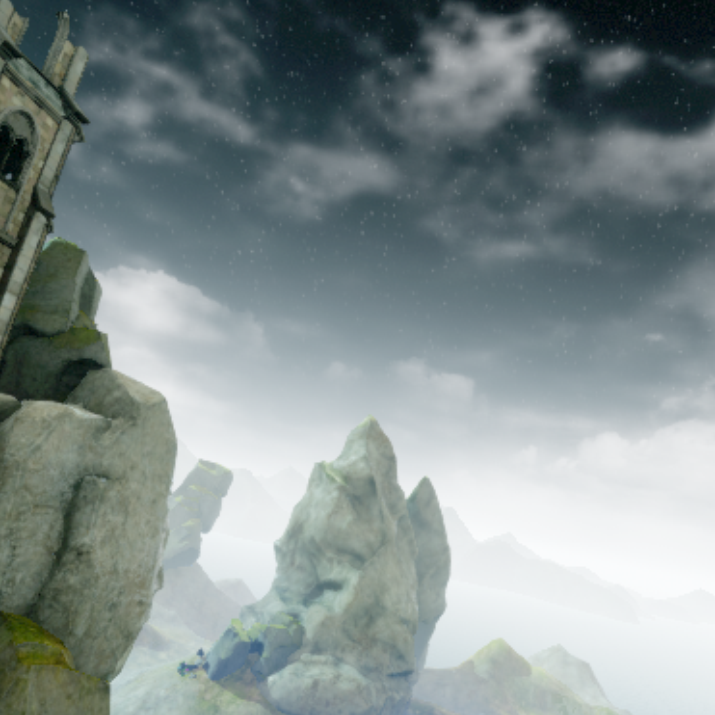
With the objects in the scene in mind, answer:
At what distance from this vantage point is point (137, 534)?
2418 centimetres

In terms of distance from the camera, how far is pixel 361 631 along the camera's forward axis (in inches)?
2421

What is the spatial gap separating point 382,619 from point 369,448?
18.8m

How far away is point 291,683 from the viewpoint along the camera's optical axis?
182 ft

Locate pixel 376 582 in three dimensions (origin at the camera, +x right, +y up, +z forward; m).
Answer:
(1.80, -22.45, 64.49)

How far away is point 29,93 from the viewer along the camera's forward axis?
23921 millimetres

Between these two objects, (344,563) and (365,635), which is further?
(344,563)

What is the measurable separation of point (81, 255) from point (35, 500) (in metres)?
13.6

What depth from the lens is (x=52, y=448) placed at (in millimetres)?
20875

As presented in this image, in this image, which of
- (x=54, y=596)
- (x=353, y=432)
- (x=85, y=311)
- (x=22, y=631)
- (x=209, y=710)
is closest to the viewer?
(x=22, y=631)

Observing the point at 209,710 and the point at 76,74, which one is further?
the point at 209,710

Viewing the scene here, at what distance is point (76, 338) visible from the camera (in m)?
27.4

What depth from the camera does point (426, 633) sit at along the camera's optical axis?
268 ft

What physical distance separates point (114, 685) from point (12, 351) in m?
47.2

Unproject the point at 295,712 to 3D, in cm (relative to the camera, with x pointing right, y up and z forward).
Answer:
(-530, -2940, 5406)

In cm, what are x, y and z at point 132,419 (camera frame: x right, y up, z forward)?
(-904, -238, 2453)

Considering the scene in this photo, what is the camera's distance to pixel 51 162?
1008 inches

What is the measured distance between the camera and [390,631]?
62056 mm

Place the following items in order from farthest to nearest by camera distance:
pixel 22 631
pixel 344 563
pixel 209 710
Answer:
pixel 344 563, pixel 209 710, pixel 22 631

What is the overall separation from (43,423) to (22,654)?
6911mm

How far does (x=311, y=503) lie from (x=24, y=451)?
53527 mm

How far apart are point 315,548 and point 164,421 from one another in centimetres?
4550
